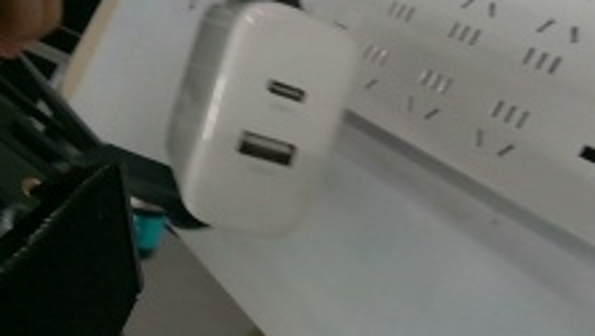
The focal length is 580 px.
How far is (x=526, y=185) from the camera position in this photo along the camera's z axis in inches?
8.62

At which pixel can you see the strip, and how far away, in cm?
(561, 89), 22.1 cm

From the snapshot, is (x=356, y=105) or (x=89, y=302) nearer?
(x=89, y=302)

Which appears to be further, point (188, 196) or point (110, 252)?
point (188, 196)

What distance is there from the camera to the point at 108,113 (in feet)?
1.739

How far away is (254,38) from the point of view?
134 millimetres

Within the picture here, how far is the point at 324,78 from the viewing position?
0.140 metres

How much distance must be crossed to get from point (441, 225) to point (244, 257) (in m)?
0.135

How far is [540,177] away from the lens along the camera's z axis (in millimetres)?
217

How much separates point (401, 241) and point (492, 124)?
0.077 metres

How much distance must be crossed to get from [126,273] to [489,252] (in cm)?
19.3

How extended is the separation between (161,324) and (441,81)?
59.54 inches

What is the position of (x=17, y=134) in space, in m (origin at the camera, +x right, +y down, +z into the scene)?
(-0.071, -0.008, 0.152)

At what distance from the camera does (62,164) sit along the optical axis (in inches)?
6.05

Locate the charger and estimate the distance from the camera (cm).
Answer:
(260, 118), 13.9 cm

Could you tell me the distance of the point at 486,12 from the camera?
25.7 cm

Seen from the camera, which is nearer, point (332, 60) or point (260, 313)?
point (332, 60)

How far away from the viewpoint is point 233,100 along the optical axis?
13.7 centimetres

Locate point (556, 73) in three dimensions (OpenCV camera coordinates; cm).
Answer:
(10.4, -3.8, 22.5)
